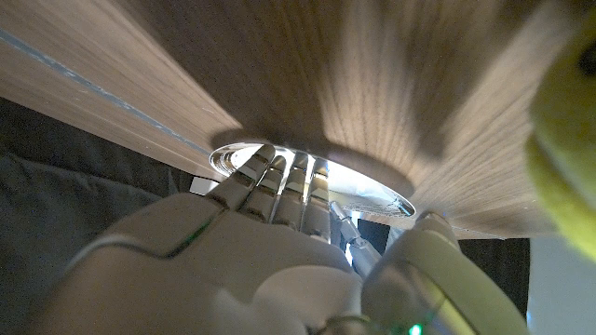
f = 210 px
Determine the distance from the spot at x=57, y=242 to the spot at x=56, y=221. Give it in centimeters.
3.5 centimeters

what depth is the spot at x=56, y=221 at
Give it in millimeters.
347 millimeters

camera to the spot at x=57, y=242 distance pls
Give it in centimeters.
35.2 centimeters

